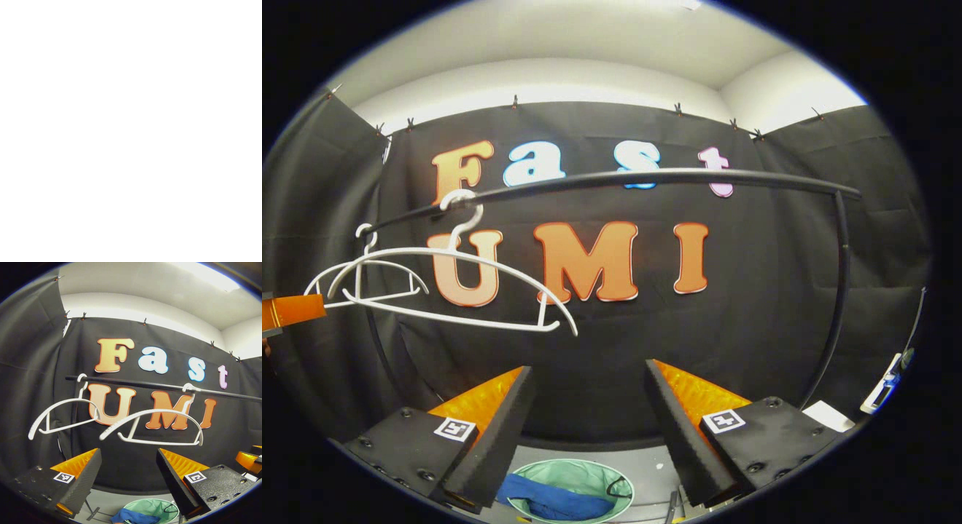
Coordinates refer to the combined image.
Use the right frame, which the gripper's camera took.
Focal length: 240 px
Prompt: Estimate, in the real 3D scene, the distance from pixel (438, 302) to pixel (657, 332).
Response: 90.1 centimetres.

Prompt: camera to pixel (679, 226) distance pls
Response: 89.2 centimetres.

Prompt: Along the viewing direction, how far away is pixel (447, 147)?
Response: 69.6 centimetres.

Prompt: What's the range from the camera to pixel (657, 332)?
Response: 89.1 centimetres.

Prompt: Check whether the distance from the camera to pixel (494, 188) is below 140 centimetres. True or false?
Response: True.

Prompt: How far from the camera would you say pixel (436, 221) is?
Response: 69.7 centimetres.

